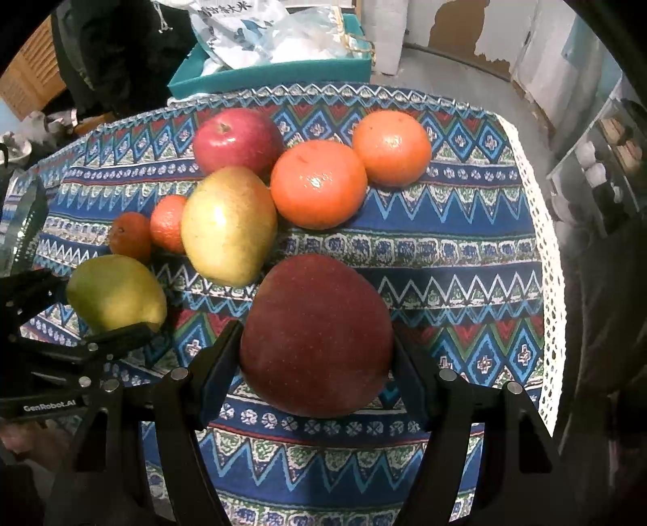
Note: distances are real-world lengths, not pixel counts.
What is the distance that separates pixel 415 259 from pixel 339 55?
13.73 inches

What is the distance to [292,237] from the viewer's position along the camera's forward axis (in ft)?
0.622

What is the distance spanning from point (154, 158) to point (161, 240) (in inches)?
5.27

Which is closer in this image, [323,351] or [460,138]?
[323,351]

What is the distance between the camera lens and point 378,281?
17.2cm

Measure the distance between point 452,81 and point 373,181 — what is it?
1.188 metres

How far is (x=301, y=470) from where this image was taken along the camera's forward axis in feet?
0.398

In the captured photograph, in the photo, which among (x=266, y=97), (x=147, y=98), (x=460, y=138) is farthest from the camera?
(x=147, y=98)

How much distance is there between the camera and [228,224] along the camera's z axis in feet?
0.418

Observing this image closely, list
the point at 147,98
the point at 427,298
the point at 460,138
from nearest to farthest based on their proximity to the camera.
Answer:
the point at 427,298 → the point at 460,138 → the point at 147,98

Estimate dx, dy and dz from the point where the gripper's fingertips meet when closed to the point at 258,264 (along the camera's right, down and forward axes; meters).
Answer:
(-0.033, -0.035, 0.015)

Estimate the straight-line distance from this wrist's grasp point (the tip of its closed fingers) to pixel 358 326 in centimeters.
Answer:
5.5

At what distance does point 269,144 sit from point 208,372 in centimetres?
15.9

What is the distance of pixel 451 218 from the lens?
7.05 inches

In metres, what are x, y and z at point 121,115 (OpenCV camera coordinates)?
(-0.643, -0.488, 0.539)

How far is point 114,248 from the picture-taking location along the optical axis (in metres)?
0.155

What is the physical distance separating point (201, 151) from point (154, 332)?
0.137 metres

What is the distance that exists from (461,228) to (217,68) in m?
0.503

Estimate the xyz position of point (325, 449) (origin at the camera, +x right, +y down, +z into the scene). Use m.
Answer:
(0.008, 0.123, 0.130)

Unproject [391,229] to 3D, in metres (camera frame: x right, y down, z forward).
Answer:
(0.061, -0.025, 0.185)

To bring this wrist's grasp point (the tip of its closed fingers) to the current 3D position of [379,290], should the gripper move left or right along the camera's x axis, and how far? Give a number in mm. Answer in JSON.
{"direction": "right", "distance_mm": 46}

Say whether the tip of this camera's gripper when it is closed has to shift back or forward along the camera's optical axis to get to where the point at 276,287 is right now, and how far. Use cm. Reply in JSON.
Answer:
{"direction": "back", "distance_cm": 4.4}

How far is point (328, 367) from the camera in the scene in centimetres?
7.3

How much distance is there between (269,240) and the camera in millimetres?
148

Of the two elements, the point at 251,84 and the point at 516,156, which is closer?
the point at 516,156

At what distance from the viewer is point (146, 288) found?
0.469 ft

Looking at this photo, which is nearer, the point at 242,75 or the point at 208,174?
the point at 208,174
